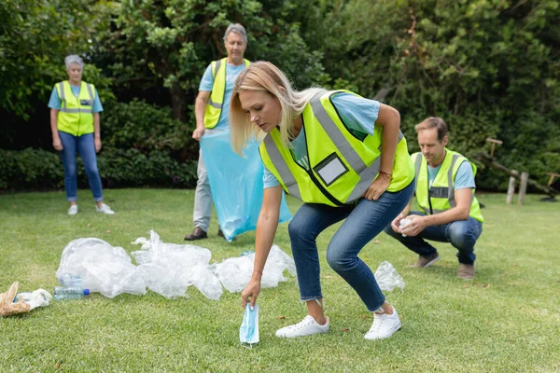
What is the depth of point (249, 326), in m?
2.49
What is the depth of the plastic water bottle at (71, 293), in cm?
305.3
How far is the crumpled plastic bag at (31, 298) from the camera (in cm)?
285.9
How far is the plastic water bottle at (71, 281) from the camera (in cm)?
310.9
